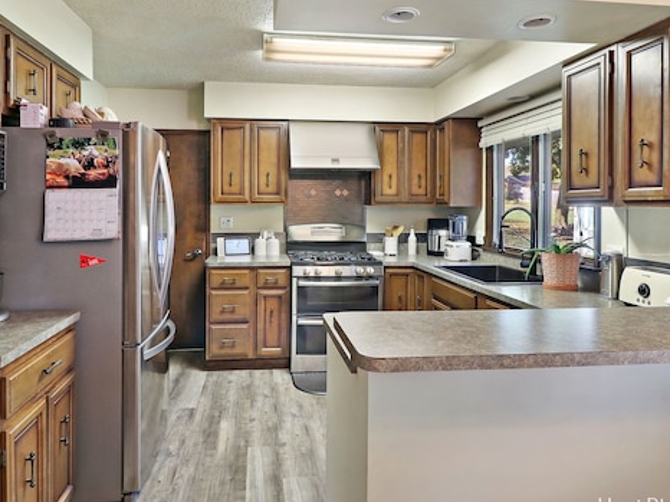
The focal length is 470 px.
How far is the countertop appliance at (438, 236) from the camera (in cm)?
433.6
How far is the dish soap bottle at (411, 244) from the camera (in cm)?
430.9
